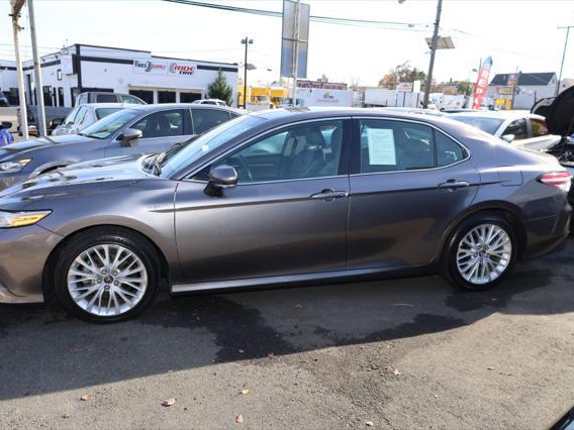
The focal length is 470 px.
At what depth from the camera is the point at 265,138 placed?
12.7 ft

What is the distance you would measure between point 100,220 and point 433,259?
284 centimetres

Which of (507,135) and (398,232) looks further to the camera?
(507,135)

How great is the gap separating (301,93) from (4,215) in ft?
151

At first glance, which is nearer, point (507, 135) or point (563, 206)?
point (563, 206)

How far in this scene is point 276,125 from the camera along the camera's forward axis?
3.92m

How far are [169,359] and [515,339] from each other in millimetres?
2646

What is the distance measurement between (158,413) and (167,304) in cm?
147

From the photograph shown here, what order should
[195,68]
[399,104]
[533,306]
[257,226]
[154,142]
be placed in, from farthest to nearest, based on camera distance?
[399,104] > [195,68] > [154,142] > [533,306] > [257,226]

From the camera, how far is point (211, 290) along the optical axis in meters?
3.74

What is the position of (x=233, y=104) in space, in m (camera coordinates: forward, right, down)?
(42.84, -4.82, -10.04)

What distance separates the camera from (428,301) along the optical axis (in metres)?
4.39

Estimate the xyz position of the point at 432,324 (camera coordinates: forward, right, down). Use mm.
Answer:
(3932, 1191, 901)

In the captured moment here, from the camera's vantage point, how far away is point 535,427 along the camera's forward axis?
8.99 feet

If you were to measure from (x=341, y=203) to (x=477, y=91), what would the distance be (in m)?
29.0

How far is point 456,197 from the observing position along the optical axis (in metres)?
4.22

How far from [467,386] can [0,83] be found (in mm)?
66506

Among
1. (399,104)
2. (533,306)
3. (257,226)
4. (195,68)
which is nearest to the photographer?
(257,226)

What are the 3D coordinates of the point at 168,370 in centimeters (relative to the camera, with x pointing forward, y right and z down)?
(312, -79, 104)

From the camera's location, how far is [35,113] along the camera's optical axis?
16.9m

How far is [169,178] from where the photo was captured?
371cm

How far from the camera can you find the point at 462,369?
10.8ft
